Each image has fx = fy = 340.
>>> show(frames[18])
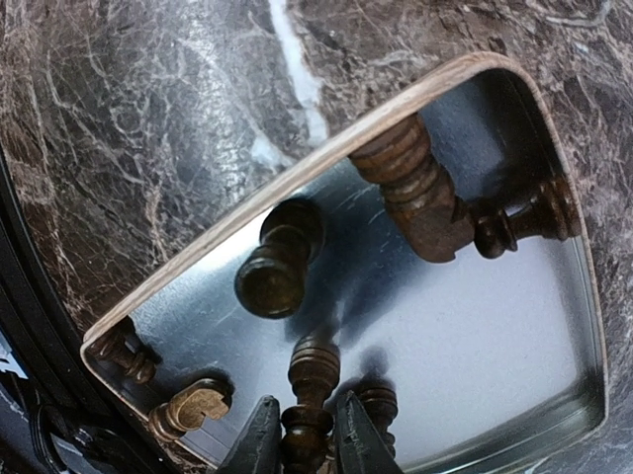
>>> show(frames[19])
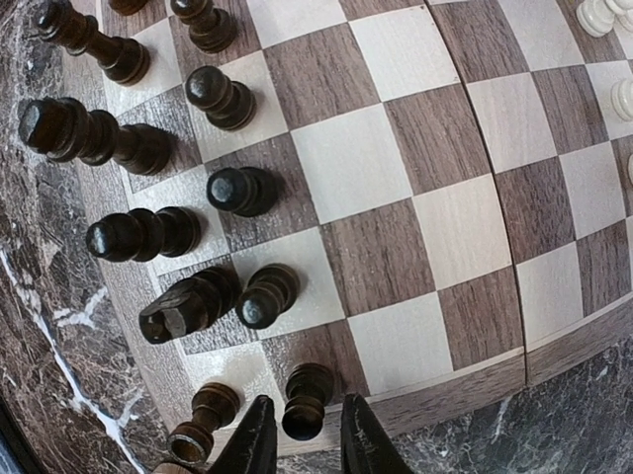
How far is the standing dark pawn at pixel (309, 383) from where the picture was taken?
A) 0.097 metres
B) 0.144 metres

A) 0.097 metres

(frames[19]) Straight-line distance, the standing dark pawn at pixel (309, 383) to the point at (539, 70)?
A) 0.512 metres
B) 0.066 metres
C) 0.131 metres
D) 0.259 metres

C) 0.131 metres

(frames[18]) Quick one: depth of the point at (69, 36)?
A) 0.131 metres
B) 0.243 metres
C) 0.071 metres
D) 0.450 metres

C) 0.071 metres

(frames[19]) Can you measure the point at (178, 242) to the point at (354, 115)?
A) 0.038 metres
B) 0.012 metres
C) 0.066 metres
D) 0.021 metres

C) 0.066 metres

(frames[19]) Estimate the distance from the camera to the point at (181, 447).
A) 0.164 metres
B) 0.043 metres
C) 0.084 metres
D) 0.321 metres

C) 0.084 metres

